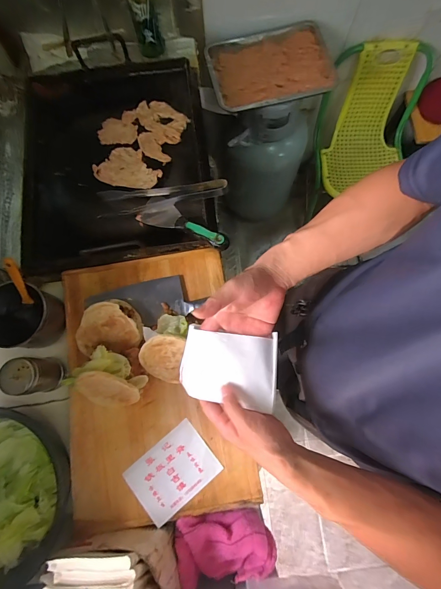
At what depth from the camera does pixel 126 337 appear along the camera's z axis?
1.864 feet

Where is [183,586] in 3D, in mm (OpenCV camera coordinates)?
(-60, 475, 499)

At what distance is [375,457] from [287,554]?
3.384ft

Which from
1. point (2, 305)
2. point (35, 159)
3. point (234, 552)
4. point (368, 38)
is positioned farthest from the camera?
point (368, 38)

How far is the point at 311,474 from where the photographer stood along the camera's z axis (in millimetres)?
363

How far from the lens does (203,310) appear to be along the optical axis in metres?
0.369

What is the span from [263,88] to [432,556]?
38.16 inches

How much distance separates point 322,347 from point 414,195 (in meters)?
0.212

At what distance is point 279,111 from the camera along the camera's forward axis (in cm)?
84.2

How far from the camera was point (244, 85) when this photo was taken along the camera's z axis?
2.705 ft

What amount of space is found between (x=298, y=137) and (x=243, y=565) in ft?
3.529

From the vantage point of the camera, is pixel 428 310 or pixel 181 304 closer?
pixel 428 310

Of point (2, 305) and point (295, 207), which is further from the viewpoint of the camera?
point (295, 207)

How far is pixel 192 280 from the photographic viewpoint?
2.019 feet

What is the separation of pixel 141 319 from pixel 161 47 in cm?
67.0

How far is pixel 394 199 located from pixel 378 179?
0.032 metres

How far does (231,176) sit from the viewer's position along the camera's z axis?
1.082 meters

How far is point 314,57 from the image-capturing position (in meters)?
0.811

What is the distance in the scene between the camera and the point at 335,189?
109.0 centimetres

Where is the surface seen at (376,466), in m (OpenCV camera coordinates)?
(0.207, 0.228, 0.408)

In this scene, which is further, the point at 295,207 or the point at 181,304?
the point at 295,207

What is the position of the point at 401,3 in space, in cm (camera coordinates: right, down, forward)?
(46.3, -74.5, 78.5)

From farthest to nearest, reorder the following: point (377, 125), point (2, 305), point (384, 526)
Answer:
point (377, 125), point (2, 305), point (384, 526)
